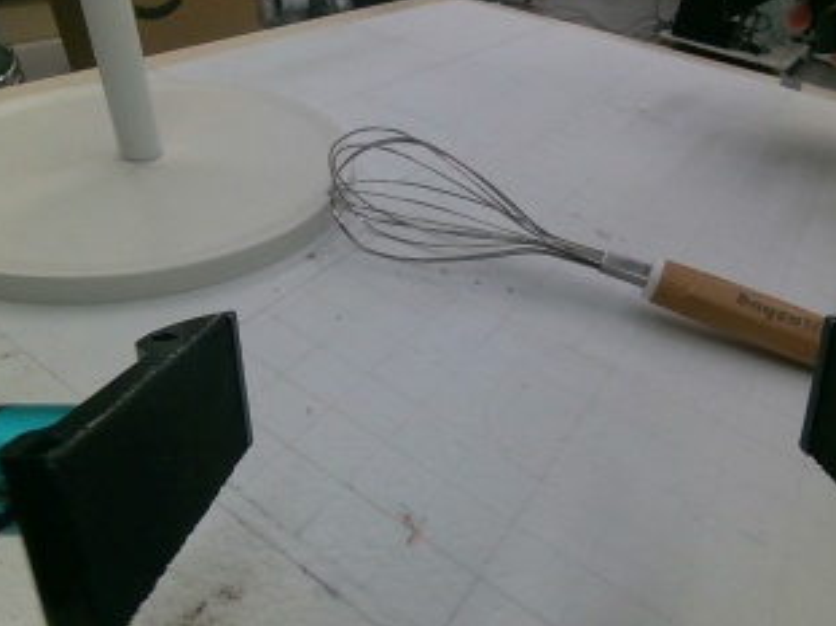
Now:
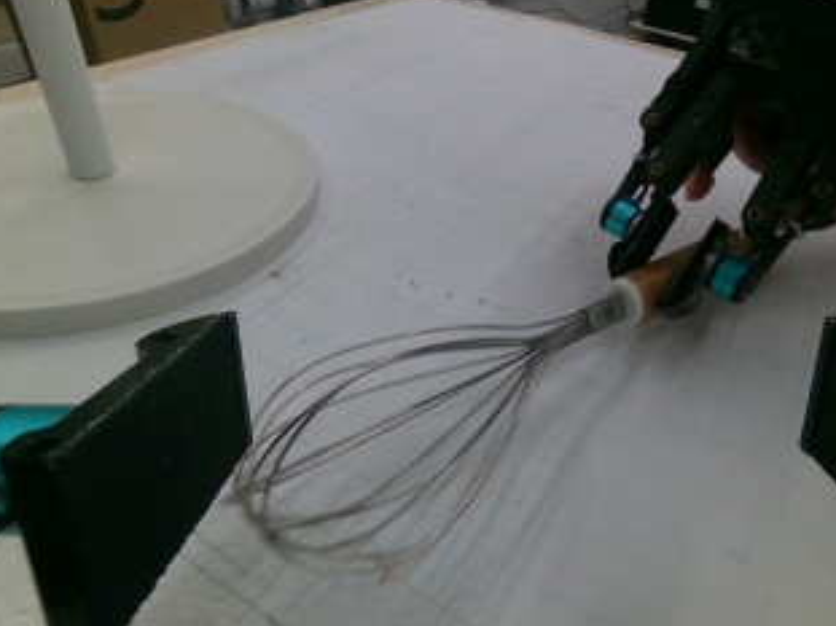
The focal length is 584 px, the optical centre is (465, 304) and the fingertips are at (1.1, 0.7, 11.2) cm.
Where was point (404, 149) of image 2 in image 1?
[436, 143]
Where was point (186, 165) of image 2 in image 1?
[229, 151]
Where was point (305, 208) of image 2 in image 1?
[340, 194]
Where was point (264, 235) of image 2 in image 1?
[302, 218]
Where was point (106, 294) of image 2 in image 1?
[154, 266]
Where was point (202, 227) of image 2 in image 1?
[244, 208]
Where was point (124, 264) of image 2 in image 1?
[171, 240]
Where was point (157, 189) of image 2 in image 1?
[201, 172]
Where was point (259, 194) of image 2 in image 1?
[298, 180]
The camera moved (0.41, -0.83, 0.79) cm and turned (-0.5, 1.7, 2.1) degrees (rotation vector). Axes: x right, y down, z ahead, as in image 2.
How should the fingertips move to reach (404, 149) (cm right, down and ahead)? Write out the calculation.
In image 1: (436, 143)
Lens distortion: small
With the camera's turn undone = (436, 143) rotated by (0.5, -1.7, -2.1) degrees = (413, 139)
Shift in y = 139 - 149 = -10 px
Pixels from centre = 139 - 304 = -165 px
Depth = (focal length * move down - pixels from centre * move ahead) / shift = (584 * (-0.83) - (-165) * 0.79) / (-10) = (-484.72 - (-130.35)) / (-10) = -354.37 / (-10) = 35.4 cm
Right of the camera = (x - centre x) * depth / focal length = (404 - 465) * 35.4 / 584 = -3.7 cm
Down from the camera = (y - centre y) * depth / focal length = (149 - 304) * 35.4 / 584 = -9.4 cm
Offset = (right, down, depth) - fingertips = (-3.7, -9.4, 35.4) - (1.1, 0.7, 11.2) = (-4.8, -10.1, 24.2) cm
Between the fingers? no
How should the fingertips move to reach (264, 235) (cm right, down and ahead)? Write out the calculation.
In image 1: (302, 218)
Lens distortion: small
With the camera's turn undone = (302, 218) rotated by (0.5, -1.7, -2.1) degrees = (280, 218)
Shift in y = 218 - 235 = -17 px
Pixels from centre = 218 - 304 = -86 px
Depth = (focal length * move down - pixels from centre * move ahead) / shift = (584 * (-0.83) - (-86) * 0.79) / (-17) = (-484.72 - (-67.94)) / (-17) = -416.78 / (-17) = 24.5 cm
Right of the camera = (x - centre x) * depth / focal length = (264 - 465) * 24.5 / 584 = -8.4 cm
Down from the camera = (y - centre y) * depth / focal length = (235 - 304) * 24.5 / 584 = -2.9 cm
Offset = (right, down, depth) - fingertips = (-8.4, -2.9, 24.5) - (1.1, 0.7, 11.2) = (-9.5, -3.6, 13.3) cm
Between the fingers? no
